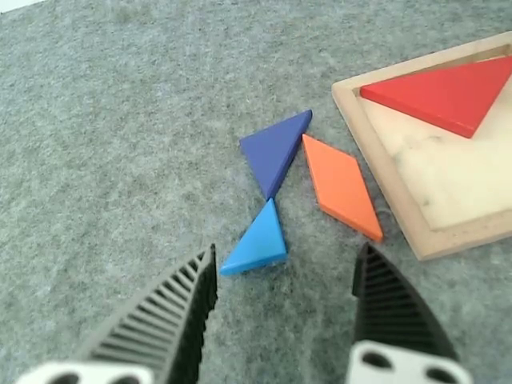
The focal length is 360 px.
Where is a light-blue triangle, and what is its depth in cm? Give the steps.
Pixel: (258, 242)
Endpoints: (244, 234), (281, 261)
Span in the image = √((281 - 244)² + (261 - 234)²) = 46 px
Actual span ≈ 2.3 cm
Distance = focal length · actual span / span in the image = 360 · 2.3 / 46 = 18.0 cm
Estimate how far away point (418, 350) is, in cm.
8.1
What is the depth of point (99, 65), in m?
0.289
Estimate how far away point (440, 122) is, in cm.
20.4
